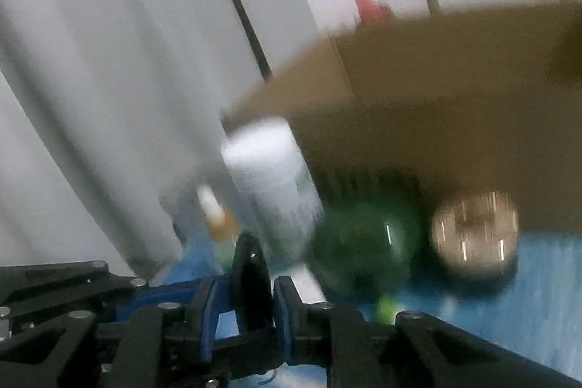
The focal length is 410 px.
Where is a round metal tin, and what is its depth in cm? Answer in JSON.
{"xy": [476, 239], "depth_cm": 21.4}
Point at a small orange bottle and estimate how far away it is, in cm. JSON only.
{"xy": [220, 219], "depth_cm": 28.0}
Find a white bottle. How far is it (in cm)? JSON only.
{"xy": [271, 178], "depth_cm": 27.6}
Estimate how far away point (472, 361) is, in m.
0.068
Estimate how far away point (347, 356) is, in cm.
7.1
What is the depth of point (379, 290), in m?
0.243
